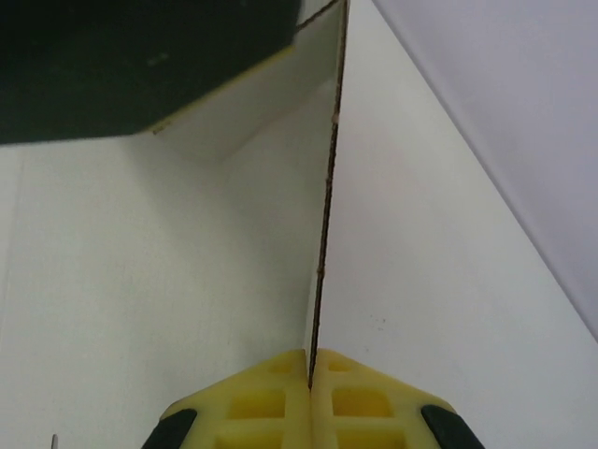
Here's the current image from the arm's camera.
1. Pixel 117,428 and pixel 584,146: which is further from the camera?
pixel 584,146
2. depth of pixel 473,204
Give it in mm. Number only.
417
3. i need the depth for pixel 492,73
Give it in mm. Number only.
410
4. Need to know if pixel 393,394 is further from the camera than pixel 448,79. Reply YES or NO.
NO
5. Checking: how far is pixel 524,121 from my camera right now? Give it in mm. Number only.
412
